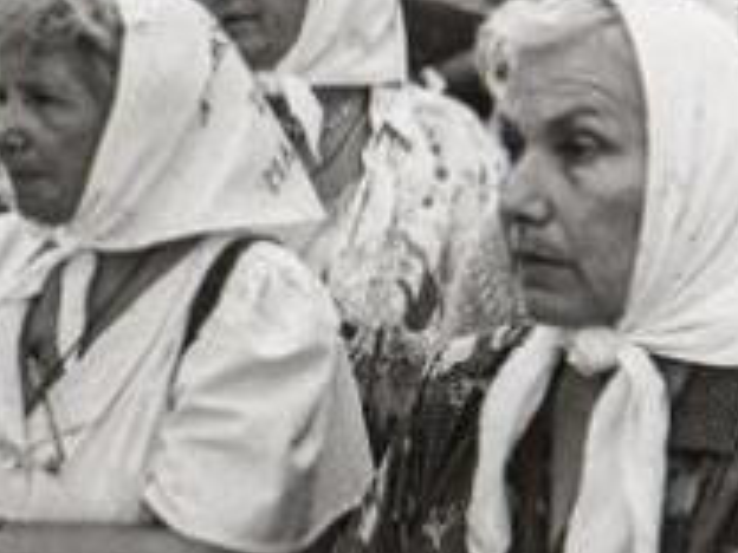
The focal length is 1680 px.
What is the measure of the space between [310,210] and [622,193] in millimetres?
749

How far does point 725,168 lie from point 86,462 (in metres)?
1.04

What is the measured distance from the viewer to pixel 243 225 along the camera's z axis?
8.33 feet

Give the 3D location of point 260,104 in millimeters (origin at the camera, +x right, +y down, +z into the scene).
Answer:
(-167, -270, 2661)

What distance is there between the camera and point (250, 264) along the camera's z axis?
8.27ft

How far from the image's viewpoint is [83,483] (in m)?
2.47

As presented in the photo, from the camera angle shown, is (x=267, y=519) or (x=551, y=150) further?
(x=267, y=519)

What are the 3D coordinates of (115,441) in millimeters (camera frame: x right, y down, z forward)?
(-354, 231, 2479)

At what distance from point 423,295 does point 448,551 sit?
3.99 ft

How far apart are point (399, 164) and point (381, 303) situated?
0.33m

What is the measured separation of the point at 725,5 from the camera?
3.26 metres

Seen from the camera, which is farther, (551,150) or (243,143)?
(243,143)

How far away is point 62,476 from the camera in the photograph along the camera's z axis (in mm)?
2490

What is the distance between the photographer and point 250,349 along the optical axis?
2.43 m

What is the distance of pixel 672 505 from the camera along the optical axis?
6.66ft

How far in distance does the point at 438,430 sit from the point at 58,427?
1.95ft

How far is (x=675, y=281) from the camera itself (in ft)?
6.56

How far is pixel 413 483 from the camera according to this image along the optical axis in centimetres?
225

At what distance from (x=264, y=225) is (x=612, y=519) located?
815mm

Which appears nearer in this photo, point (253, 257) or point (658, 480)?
point (658, 480)

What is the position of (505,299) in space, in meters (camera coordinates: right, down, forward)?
(0.23, 0.04, 2.88)
